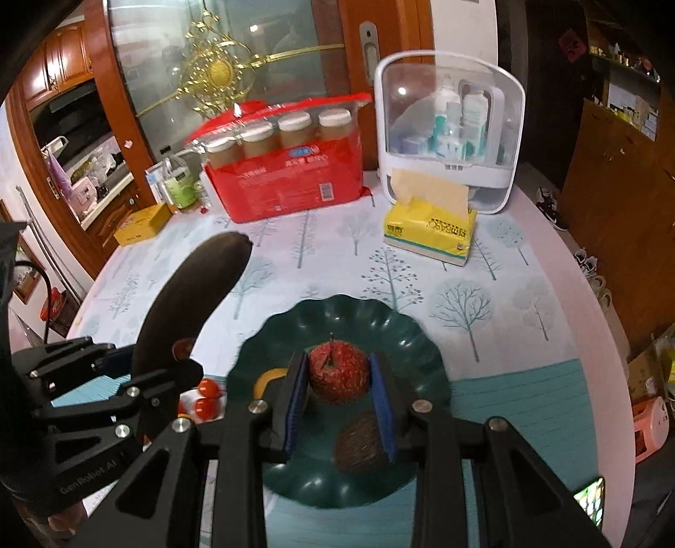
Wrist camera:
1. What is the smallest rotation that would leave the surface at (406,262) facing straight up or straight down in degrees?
0°
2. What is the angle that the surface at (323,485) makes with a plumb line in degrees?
64°
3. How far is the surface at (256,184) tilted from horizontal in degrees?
83°
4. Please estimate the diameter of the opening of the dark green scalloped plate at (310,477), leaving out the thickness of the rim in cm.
22.0 cm
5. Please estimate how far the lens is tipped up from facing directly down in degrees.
43°
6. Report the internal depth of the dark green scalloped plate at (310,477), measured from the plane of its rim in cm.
2.0 cm
